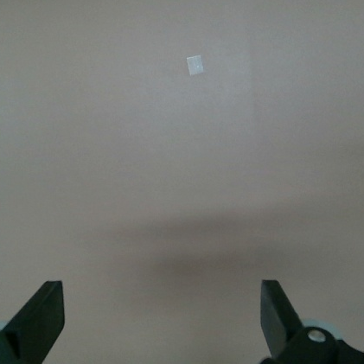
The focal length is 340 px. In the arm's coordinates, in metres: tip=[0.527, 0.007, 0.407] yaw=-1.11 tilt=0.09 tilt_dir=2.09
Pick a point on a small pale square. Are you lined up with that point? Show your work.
Small pale square: pixel (195, 64)
Where the gripper would land: (199, 175)
Error right in the picture ≈ -0.002 m
Error up in the picture ≈ 0.184 m
Picture right, in the arm's axes = (cos(yaw), sin(yaw)) = (cos(-1.11), sin(-1.11)) = (0.445, -0.896)
Picture up, in the arm's axes = (-sin(yaw), cos(yaw)) = (0.896, 0.445)
Move = error right * picture right + error up * picture up = -0.002 * (0.445, -0.896) + 0.184 * (0.896, 0.445) = (0.164, 0.084) m
New position = tip + move = (0.527, 0.007) + (0.164, 0.084) = (0.691, 0.091) m
Length of the move = sqrt(0.164^2 + 0.084^2) = 0.184 m
Lined up (within 0.02 m)? 0.184 >= 0.02, so no
